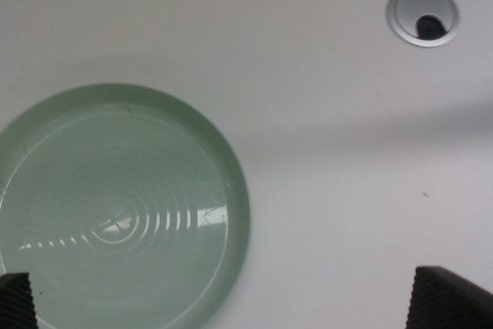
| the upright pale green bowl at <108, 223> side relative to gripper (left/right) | left |
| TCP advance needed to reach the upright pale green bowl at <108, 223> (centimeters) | 19 |
